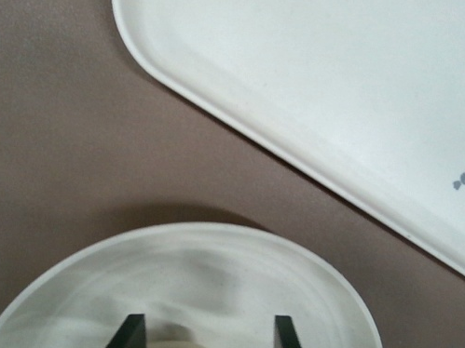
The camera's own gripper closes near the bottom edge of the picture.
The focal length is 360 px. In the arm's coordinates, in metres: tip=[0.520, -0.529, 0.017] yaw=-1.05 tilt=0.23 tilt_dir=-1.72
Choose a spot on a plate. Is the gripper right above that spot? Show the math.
Plate: pixel (211, 285)
Going straight down, the gripper lands at: (205, 334)
Error right in the picture ~ 0.003 m
Error up in the picture ~ 0.026 m
Picture right, in the arm's axes = (cos(yaw), sin(yaw)) = (cos(-1.05), sin(-1.05)) = (0.498, -0.867)
Picture up, in the arm's axes = (-sin(yaw), cos(yaw)) = (0.867, 0.498)
Move = error right * picture right + error up * picture up = 0.003 * (0.498, -0.867) + 0.026 * (0.867, 0.498) = (0.024, 0.010) m
Goal = tip + move = (0.520, -0.529) + (0.024, 0.010) = (0.544, -0.519) m
Distance to move = sqrt(0.024**2 + 0.010**2) = 0.026 m
Lined up (within 0.02 m)? 0.026 >= 0.02, so no
